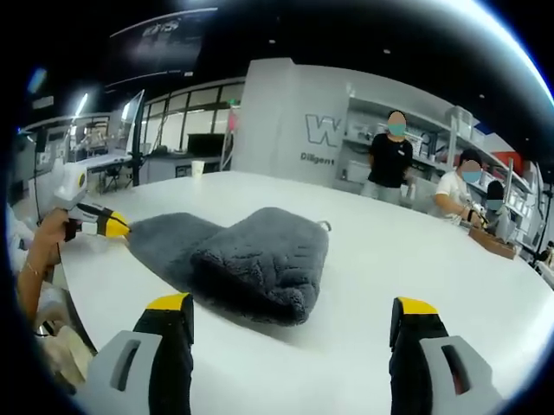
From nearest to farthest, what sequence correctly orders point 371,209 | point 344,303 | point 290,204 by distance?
point 344,303, point 290,204, point 371,209

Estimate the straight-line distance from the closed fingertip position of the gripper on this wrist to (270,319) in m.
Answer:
0.056

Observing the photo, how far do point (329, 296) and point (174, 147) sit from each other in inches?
196.22

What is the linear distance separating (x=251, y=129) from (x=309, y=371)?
9.928 feet

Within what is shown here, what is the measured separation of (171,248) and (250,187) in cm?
59.2

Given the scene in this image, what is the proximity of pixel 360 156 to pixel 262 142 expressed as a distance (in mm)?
1525

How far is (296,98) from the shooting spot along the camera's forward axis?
8.061 feet

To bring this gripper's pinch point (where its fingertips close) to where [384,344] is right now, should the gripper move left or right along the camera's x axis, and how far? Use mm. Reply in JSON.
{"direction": "right", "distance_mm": 99}

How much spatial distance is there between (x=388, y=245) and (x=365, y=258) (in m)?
0.128

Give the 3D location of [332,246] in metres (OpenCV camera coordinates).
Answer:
(0.095, 0.064, 0.367)

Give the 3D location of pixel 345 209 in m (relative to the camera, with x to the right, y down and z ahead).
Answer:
(0.231, -0.024, 0.691)

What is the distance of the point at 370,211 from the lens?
74.4cm

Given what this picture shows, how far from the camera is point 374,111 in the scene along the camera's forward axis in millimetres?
2055

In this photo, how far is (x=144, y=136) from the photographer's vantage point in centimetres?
394.2

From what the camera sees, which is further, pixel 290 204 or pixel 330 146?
pixel 330 146

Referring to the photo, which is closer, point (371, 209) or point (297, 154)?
point (371, 209)

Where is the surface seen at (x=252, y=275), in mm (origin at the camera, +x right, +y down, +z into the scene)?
(-31, 53, 156)

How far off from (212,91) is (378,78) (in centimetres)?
343.9

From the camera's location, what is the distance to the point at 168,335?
0.202 feet

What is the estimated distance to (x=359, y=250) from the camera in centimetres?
36.9

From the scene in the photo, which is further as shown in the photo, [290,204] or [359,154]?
[359,154]

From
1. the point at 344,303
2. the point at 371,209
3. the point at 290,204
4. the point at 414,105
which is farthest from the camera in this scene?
the point at 414,105

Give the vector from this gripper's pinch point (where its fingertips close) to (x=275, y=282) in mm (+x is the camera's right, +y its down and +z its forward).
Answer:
(-21, 5, 31)

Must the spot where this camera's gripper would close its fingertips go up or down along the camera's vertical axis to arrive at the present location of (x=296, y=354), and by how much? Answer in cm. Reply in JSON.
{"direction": "down", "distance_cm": 7.5}

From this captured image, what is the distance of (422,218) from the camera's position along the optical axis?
0.829 m

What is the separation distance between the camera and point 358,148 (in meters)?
2.467

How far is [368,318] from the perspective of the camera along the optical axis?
187 millimetres
